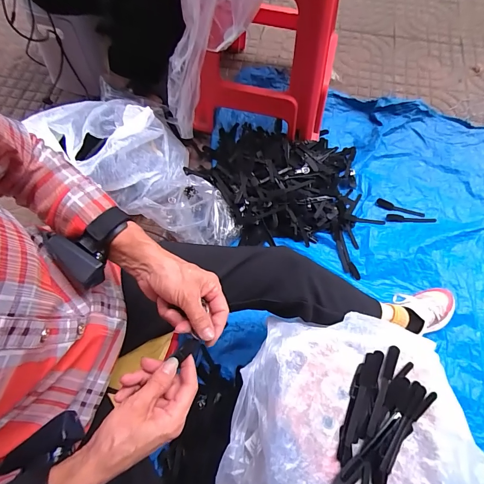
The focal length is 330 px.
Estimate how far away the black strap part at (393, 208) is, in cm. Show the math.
Opposite edges: (376, 200), (422, 217)
True size ≈ 14.3 cm
Size in pixels = sqrt((422 - 376)^2 + (217 - 200)^2) = 49 px
Distance from the camera = focal length * true size / size in pixels = 330 * 14.3 / 49 = 96.3 cm
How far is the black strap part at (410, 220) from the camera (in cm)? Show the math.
Opposite edges: (385, 217), (436, 220)
True size ≈ 14.3 cm
Size in pixels = sqrt((436 - 385)^2 + (220 - 217)^2) = 51 px
Distance from the camera = focal length * true size / size in pixels = 330 * 14.3 / 51 = 92.5 cm
